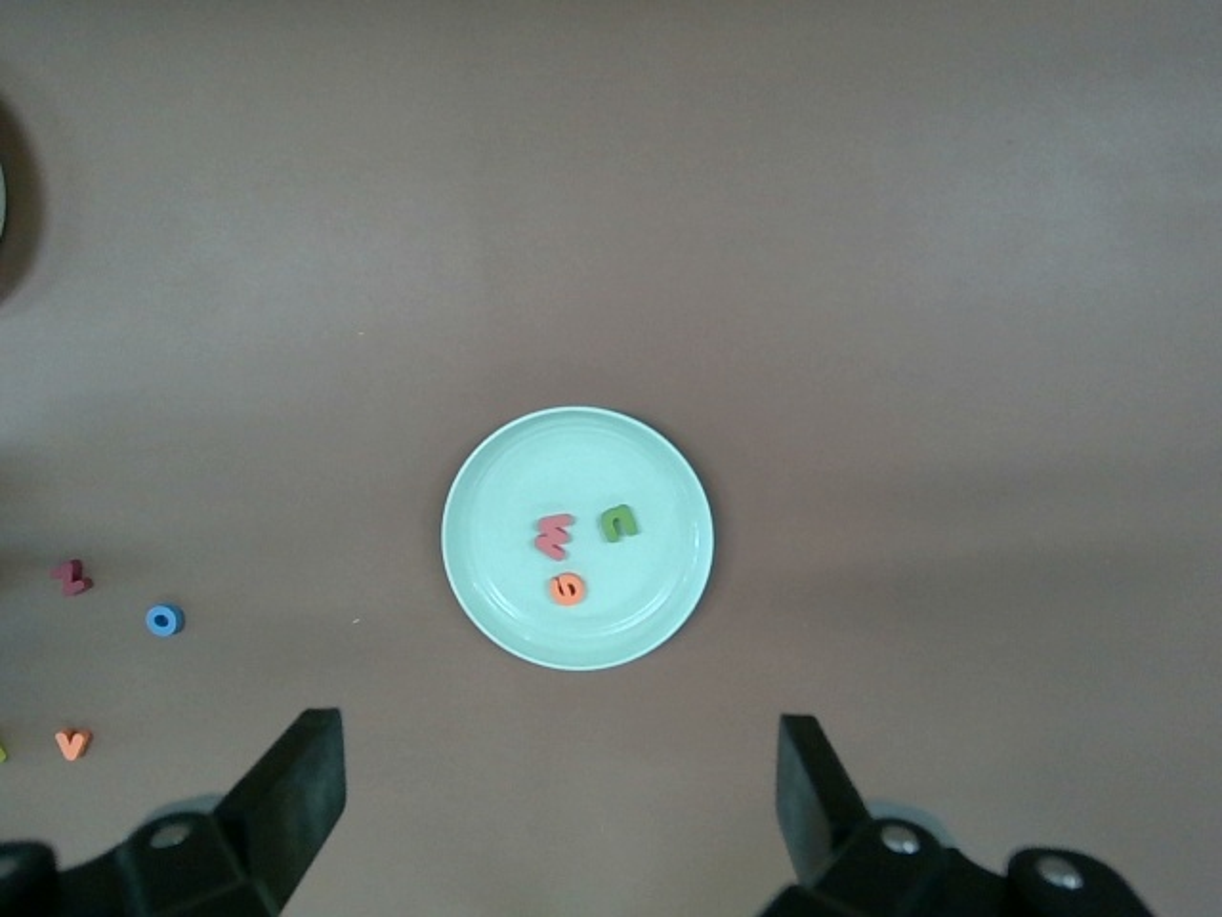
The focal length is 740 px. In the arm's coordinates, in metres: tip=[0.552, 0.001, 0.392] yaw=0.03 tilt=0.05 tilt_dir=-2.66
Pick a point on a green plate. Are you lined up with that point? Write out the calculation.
Green plate: pixel (501, 514)
Spot straight below the gripper: (618, 470)
Offset right in the picture ≈ -0.088 m
Offset up in the picture ≈ -0.032 m
Picture right, in the arm's axes = (cos(yaw), sin(yaw)) = (cos(0.03), sin(0.03)) = (1.000, 0.030)
Picture up, in the arm's axes = (-sin(yaw), cos(yaw)) = (-0.030, 1.000)
Move = offset right × picture right + offset up × picture up = -0.088 × (1.000, 0.030) + (-0.032) × (-0.030, 1.000) = (-0.087, -0.035) m
Target = tip + move = (0.552, 0.001) + (-0.087, -0.035) = (0.465, -0.034) m
Distance to move = √((-0.087)² + (-0.035)²) = 0.094 m
Lined up (within 0.02 m)? 0.094 ≥ 0.02, so no
